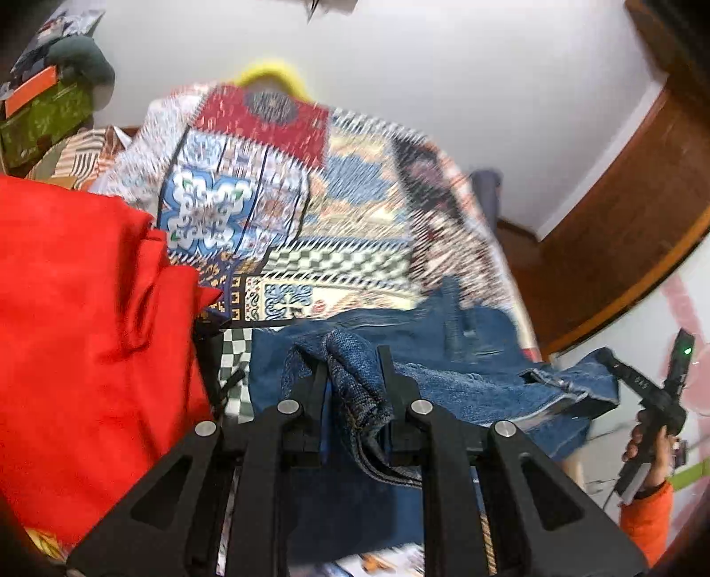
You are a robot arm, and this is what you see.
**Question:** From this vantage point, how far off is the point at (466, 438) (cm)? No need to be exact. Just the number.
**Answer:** 7

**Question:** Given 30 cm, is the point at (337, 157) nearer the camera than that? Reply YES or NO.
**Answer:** NO

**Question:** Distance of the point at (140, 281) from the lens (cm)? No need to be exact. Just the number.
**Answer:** 13

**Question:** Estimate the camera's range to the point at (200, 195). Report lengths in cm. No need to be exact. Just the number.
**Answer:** 29

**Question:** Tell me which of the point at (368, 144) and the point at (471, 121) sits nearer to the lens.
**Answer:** point at (368, 144)

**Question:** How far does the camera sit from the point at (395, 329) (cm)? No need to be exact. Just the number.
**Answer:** 27

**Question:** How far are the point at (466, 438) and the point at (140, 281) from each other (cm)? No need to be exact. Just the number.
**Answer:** 19

